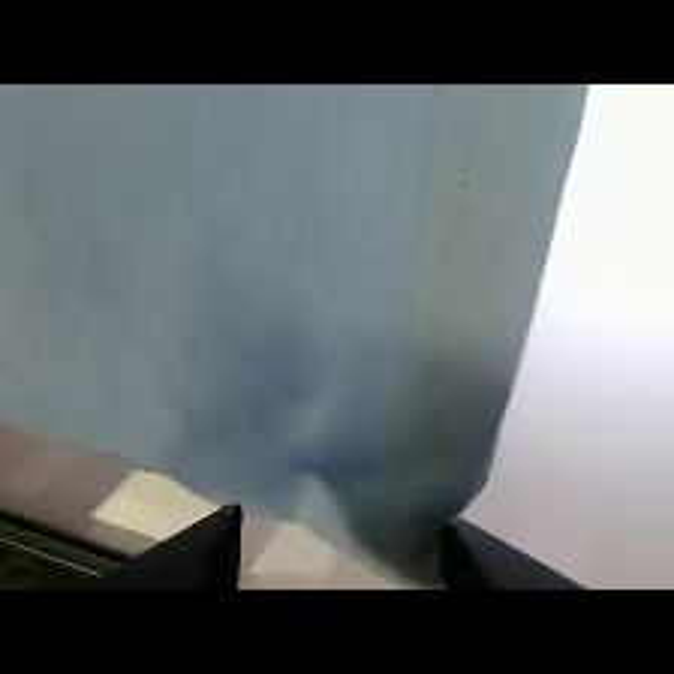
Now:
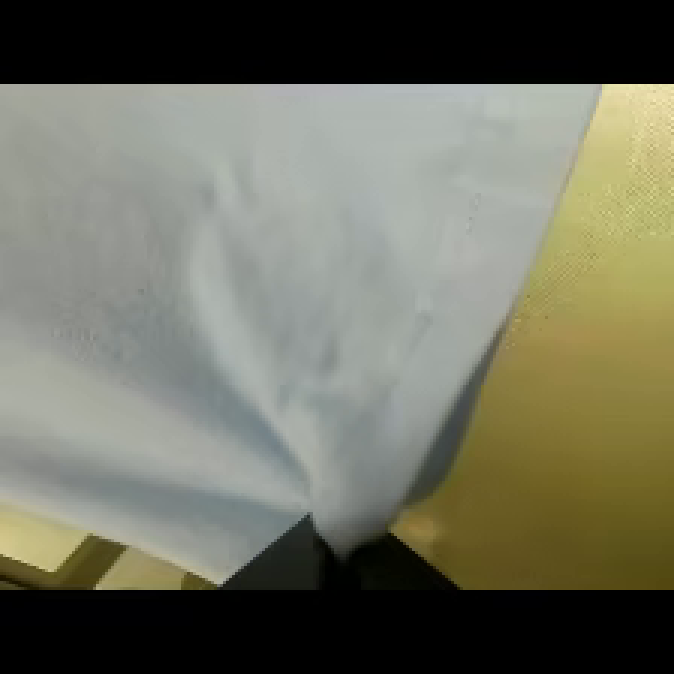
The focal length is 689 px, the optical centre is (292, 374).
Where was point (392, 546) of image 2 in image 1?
on the gripper
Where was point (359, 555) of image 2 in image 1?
on the gripper
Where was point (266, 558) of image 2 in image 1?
on the gripper
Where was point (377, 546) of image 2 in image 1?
on the gripper
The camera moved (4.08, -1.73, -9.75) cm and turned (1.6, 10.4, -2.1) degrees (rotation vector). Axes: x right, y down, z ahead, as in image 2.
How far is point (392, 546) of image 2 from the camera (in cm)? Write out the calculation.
In image 1: it moves with the camera, so can't triangulate
Depth by eye ~ 15.8 cm
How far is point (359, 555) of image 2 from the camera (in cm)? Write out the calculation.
In image 1: it moves with the camera, so can't triangulate
Depth by eye ~ 15.8 cm
